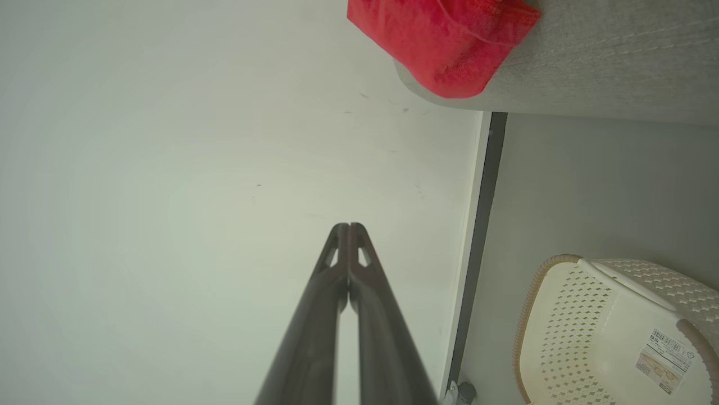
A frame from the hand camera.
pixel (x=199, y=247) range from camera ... 0.659 meters.
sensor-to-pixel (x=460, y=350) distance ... 0.912 meters.
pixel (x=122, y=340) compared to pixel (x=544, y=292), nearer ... Pixel (x=544, y=292).
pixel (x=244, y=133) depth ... 0.562 meters.
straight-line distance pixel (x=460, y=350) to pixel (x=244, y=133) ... 0.922 meters.
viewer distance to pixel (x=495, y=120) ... 0.597 meters.
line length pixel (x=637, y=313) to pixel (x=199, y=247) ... 0.865 meters.
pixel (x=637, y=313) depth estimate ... 0.389 meters.
